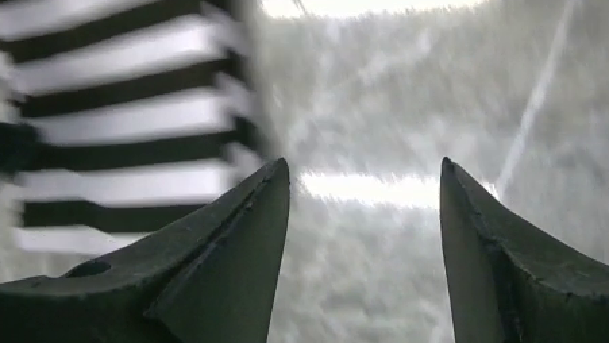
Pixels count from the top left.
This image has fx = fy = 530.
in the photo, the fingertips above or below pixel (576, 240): Above.
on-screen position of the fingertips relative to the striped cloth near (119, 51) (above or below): Below.
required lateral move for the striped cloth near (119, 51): Left.
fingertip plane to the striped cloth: 15 cm.
